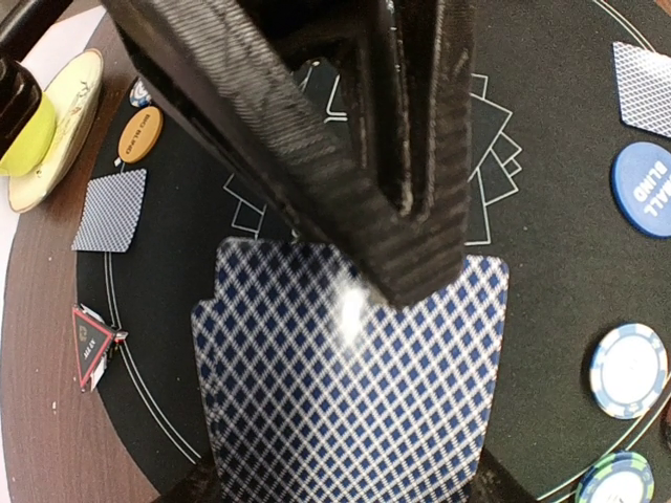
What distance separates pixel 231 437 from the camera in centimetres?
6.5

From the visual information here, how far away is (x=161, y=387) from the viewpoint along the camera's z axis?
186mm

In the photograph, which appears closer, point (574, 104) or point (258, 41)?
point (258, 41)

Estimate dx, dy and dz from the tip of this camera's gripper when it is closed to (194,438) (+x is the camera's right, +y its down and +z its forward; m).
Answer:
(-0.087, 0.048, 0.080)

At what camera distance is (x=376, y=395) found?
0.213 feet

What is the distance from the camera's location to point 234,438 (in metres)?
0.07

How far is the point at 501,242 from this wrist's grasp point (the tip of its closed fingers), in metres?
0.10

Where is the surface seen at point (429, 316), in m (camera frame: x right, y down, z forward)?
(0.016, 0.010, 0.066)

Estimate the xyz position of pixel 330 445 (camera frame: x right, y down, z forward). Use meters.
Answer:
(-0.003, 0.037, 0.065)

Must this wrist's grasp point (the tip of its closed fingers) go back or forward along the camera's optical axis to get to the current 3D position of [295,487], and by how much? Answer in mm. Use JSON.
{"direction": "back", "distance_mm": 28}

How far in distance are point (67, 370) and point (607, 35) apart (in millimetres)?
459

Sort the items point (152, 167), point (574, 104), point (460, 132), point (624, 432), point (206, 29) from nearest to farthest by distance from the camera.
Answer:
point (206, 29), point (460, 132), point (624, 432), point (574, 104), point (152, 167)

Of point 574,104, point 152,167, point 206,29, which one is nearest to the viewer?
point 206,29

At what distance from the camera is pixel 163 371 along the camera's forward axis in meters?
0.19

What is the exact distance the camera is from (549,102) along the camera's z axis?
14.7 cm

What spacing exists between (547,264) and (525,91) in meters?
0.09

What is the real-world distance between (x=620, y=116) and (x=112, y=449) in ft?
1.25

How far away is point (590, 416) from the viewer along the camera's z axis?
118 millimetres

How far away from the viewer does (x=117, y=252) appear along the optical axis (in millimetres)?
214

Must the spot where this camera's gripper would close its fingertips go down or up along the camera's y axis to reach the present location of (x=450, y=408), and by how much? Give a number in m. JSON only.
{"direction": "up", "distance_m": 0.023}

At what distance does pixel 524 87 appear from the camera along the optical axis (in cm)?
15.2

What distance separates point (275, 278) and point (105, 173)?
26.8cm

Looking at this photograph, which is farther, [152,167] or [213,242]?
[152,167]

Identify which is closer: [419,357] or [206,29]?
[206,29]

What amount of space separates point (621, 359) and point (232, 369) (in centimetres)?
14.8

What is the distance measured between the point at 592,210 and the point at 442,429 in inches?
5.09

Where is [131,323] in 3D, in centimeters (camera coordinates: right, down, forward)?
(-14.1, 4.0, 20.2)
